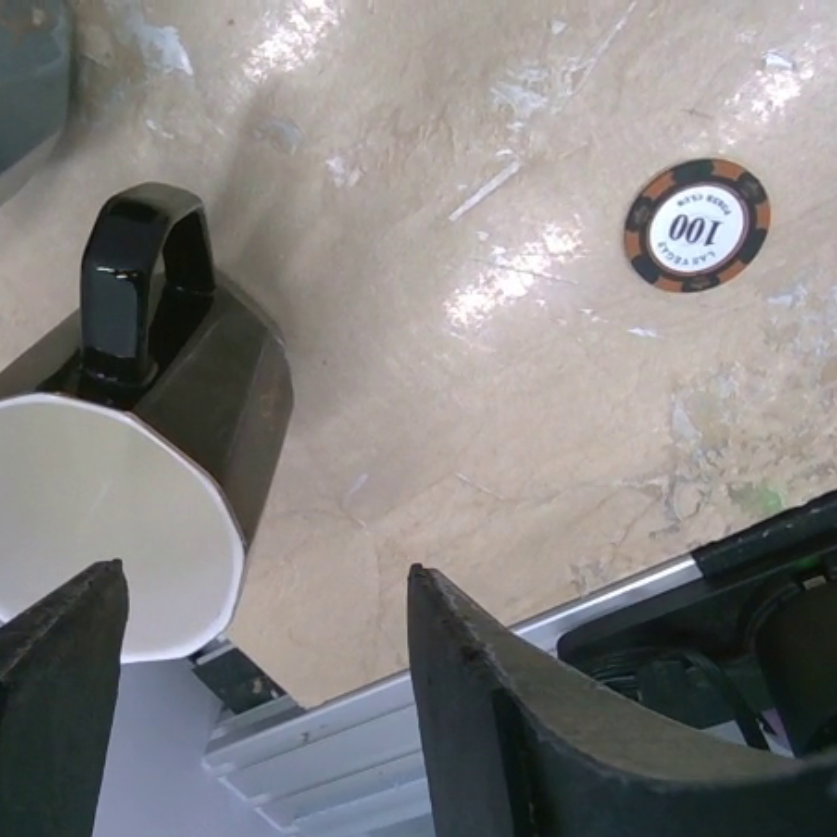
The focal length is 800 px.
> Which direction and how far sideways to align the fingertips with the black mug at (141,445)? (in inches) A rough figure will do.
1 left
